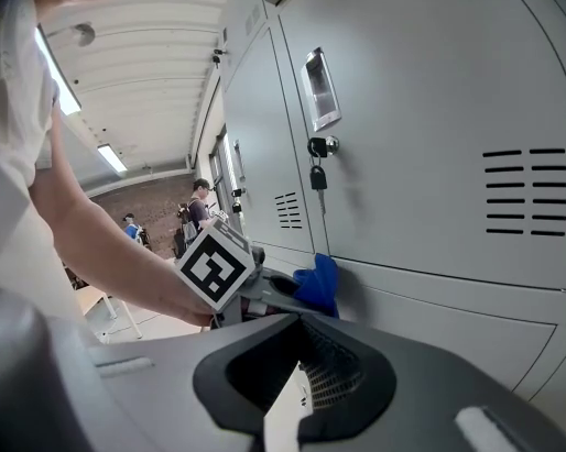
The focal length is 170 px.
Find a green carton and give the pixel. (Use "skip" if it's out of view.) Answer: skip
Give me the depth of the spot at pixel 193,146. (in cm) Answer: 342.1 cm
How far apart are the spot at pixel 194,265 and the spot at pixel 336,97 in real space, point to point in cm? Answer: 23.0 cm
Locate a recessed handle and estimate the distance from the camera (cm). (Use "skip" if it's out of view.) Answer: 320,86, 16.1 cm
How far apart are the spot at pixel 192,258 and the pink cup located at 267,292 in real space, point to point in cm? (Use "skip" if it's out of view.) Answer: skip
